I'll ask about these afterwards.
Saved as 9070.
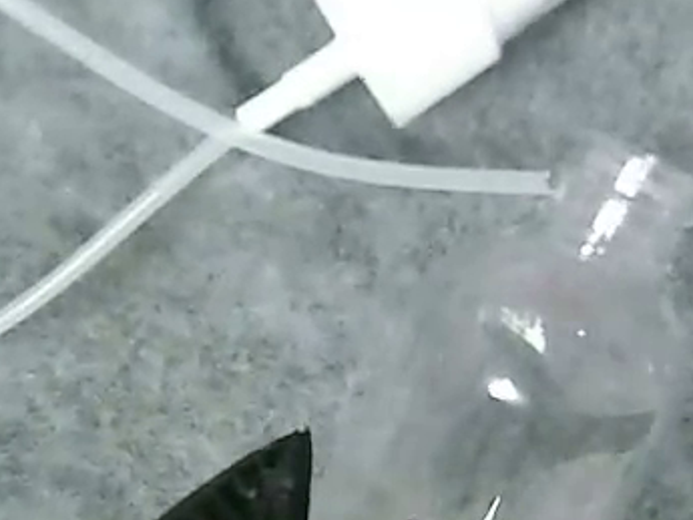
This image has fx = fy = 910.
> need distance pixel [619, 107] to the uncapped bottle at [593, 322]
3.5 centimetres.
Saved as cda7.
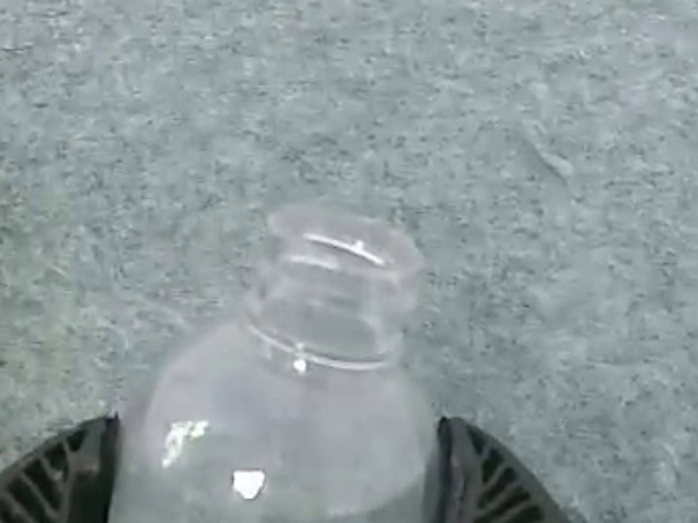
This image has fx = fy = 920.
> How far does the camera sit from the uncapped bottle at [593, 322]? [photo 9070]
14.9 centimetres.
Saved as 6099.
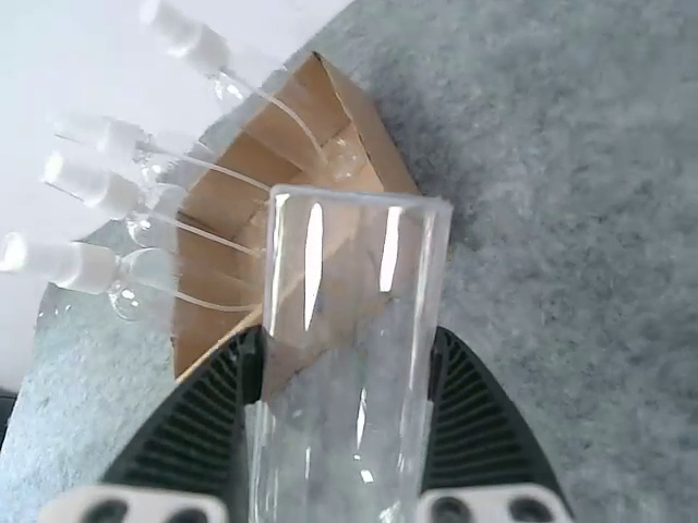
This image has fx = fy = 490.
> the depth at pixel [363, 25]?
35.8 centimetres.
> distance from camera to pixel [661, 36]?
18.7 centimetres.
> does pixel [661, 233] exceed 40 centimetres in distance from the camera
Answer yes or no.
No.
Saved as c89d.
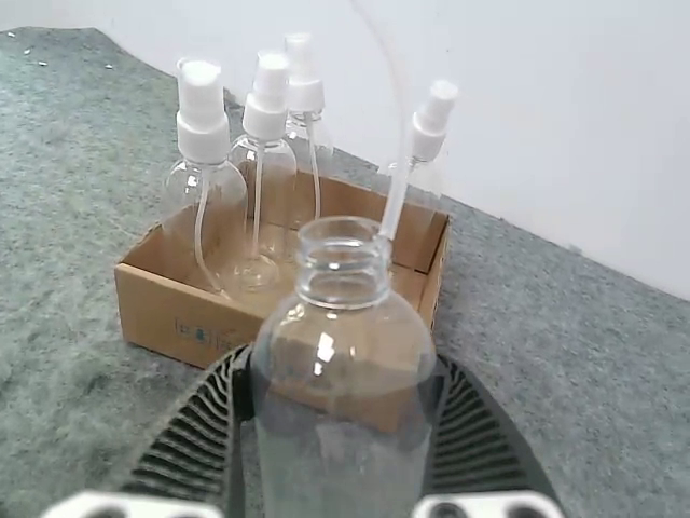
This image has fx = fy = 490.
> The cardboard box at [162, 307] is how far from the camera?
23.3 centimetres.
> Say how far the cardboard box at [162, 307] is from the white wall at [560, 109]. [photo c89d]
32.9 centimetres.
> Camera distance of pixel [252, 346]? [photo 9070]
15.2 centimetres.
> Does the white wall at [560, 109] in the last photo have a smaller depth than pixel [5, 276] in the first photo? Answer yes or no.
No.
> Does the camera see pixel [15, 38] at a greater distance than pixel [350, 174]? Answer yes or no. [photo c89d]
Yes.
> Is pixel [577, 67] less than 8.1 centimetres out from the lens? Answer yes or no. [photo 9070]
No.
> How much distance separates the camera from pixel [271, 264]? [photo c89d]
31.7 centimetres.
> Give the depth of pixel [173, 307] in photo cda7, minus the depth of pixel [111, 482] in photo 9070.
8.6 centimetres.
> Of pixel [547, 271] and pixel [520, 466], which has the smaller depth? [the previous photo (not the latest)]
Pixel [520, 466].
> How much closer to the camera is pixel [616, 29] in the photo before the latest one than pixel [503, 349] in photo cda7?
4.8 centimetres.
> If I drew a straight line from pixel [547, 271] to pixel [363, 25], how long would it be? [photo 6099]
24.9 centimetres.
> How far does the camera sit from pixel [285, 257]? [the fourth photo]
32.3 centimetres.
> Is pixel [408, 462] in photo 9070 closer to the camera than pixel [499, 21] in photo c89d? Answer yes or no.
Yes.
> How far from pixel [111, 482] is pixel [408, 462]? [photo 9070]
5.3 centimetres.
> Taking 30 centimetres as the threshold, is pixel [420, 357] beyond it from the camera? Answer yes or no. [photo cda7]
No.
